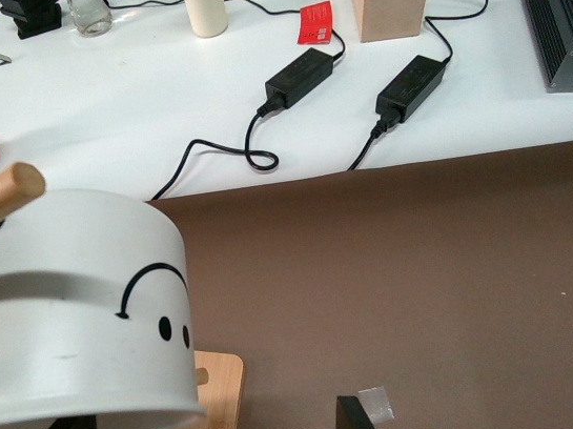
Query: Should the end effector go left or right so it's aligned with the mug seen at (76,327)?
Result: left
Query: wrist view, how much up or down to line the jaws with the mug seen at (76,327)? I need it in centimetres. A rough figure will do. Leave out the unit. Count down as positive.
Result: -4
